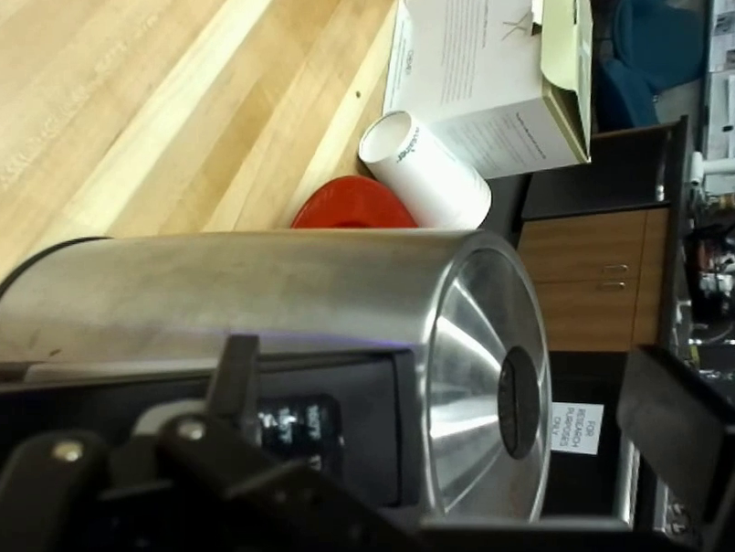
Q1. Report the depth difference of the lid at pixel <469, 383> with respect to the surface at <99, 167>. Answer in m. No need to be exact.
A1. -0.15

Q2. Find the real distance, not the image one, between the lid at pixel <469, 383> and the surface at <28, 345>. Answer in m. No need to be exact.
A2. 0.18

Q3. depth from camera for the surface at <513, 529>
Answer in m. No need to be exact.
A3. 0.10

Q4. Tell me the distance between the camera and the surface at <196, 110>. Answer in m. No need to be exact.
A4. 0.43

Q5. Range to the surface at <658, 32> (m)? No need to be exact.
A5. 4.99

